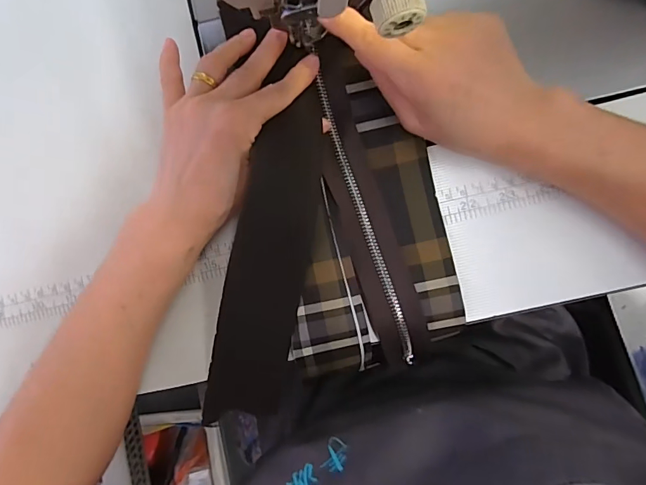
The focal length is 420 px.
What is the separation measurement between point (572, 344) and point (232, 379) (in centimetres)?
36.3

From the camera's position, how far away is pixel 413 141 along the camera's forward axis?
11.28 inches

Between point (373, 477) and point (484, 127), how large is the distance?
194 mm

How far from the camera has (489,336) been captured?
43.1 cm

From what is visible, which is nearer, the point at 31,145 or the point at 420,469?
the point at 420,469

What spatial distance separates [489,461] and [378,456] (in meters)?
0.055

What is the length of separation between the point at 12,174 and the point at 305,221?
0.215 m

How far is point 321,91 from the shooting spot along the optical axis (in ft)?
0.937

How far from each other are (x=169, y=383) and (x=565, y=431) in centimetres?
23.6

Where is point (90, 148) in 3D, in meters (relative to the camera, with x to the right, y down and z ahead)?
(-0.164, -0.066, 0.289)

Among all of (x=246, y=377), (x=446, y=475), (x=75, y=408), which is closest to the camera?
(x=446, y=475)

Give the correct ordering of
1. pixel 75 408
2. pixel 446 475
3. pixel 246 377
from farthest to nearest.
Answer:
pixel 246 377, pixel 75 408, pixel 446 475

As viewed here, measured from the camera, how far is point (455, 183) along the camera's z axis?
0.944 feet

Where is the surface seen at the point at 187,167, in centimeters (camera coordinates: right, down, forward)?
(-7.9, -4.3, 24.2)

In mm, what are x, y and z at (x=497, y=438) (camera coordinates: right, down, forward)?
(83, 94, 209)

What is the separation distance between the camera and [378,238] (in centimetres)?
28.4

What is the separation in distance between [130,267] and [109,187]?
82 millimetres

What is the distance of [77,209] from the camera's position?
0.289 m

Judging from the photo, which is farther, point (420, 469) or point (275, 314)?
point (275, 314)

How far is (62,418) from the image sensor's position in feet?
0.782

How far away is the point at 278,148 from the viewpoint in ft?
0.837

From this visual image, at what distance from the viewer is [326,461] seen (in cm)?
23.1
